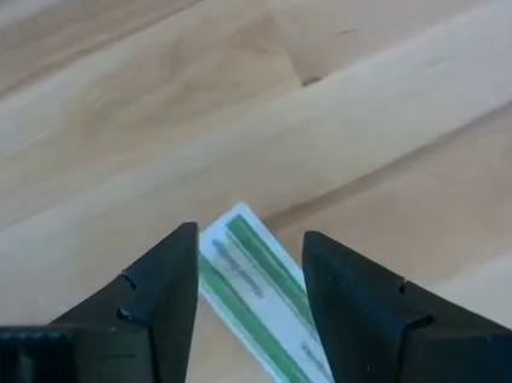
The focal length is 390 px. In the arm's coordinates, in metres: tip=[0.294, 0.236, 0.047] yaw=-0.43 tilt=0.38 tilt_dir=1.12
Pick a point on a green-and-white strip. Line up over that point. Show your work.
Green-and-white strip: pixel (251, 286)
Where the gripper would land: (242, 231)
Error right in the image ≈ 0.004 m
Error up in the image ≈ -0.020 m
Image right, in the arm's axes = (cos(yaw), sin(yaw)) = (cos(-0.43), sin(-0.43)) = (0.909, -0.417)
Image up, in the arm's axes = (-sin(yaw), cos(yaw)) = (0.417, 0.909)
Move = error right × image right + error up × image up = 0.004 × (0.909, -0.417) + (-0.020) × (0.417, 0.909) = (-0.005, -0.020) m
Target = tip + move = (0.294, 0.236) + (-0.005, -0.020) = (0.289, 0.216) m
Length of the move = √((-0.005)² + (-0.020)²) = 0.021 m
Lined up already (within 0.02 m)? 0.021 ≥ 0.02, so no
